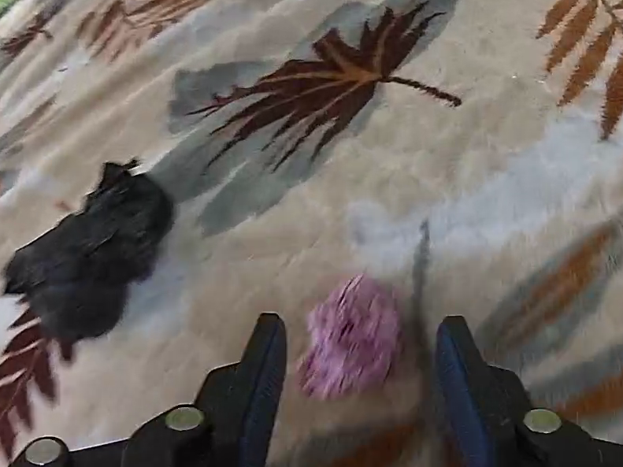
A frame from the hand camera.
How wide is the pink wad from the gripper's point of view? -> 2.9cm
What's the distance to the pink wad from the camera position? -> 13.3cm
